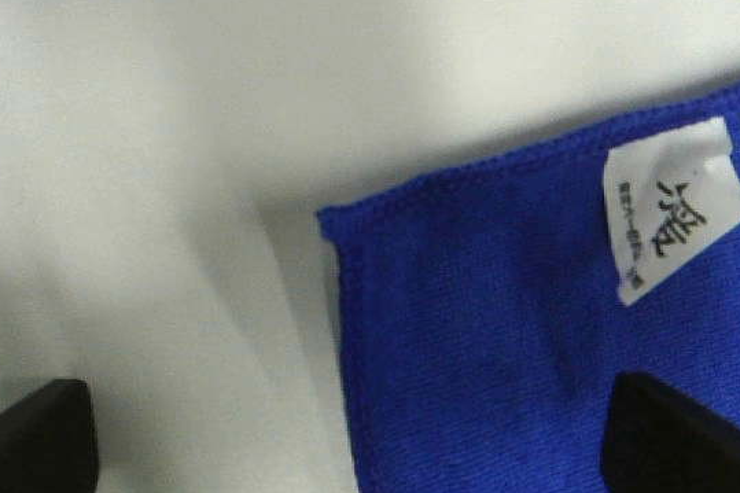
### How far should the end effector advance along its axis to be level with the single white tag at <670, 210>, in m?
0.014

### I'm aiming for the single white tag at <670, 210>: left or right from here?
right

